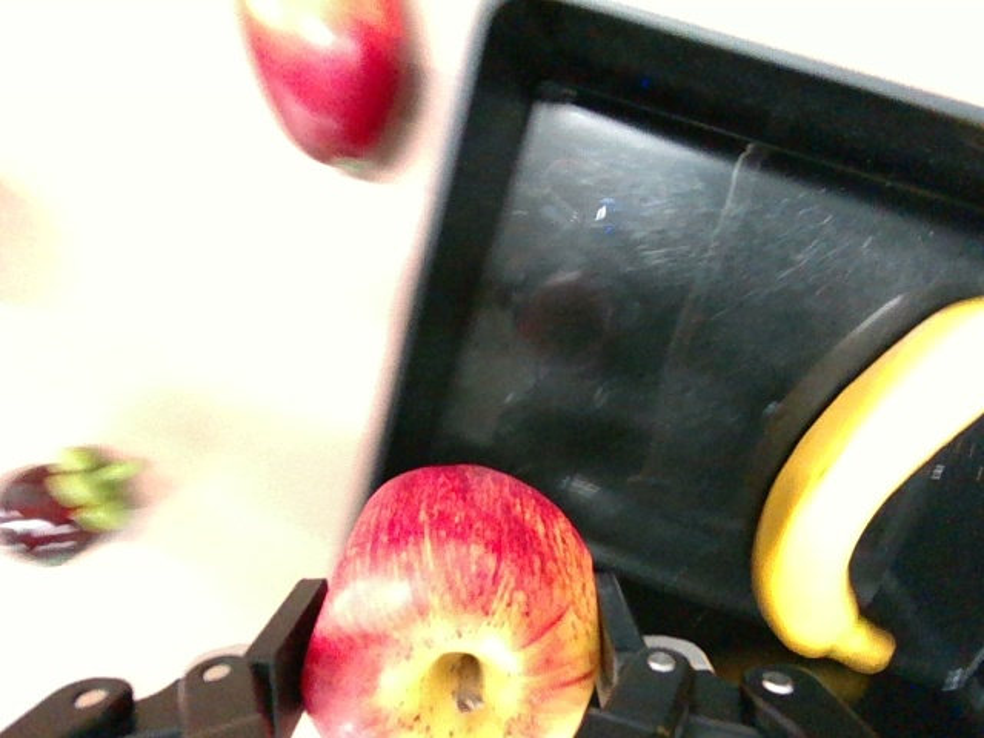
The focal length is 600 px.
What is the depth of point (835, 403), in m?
0.270
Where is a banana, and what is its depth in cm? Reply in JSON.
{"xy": [914, 400], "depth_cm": 23.7}
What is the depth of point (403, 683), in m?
0.125
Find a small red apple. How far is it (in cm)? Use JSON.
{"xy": [455, 631], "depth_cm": 12.6}
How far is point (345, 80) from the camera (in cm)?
22.5
